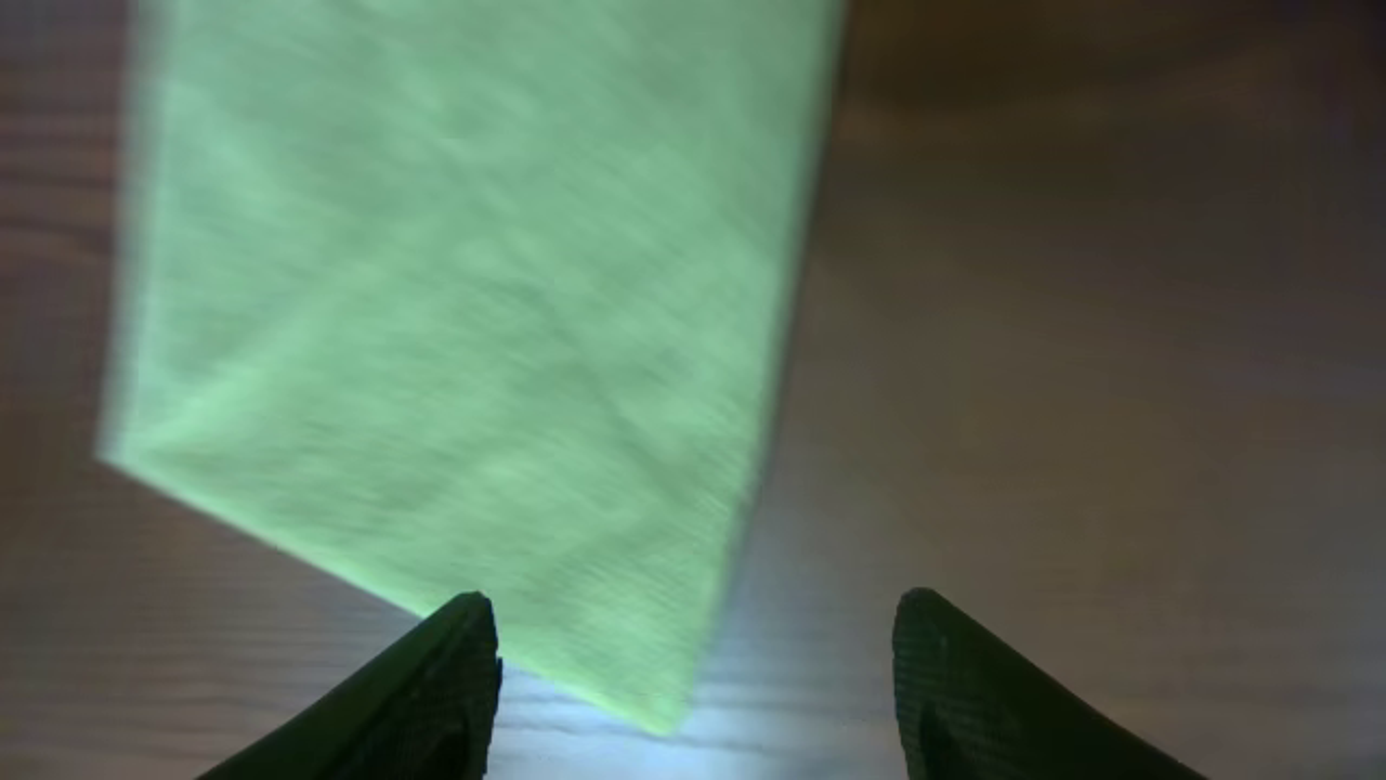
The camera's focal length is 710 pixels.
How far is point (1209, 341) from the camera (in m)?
0.194
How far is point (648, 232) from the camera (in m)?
0.207
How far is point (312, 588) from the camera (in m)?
0.237
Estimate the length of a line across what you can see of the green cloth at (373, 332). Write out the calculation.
Physical size ≈ 21.6 cm
Opposite edges: (123, 310), (774, 368)
Size in pixels = √((774 - 123)² + (368 - 310)²) = 654 px
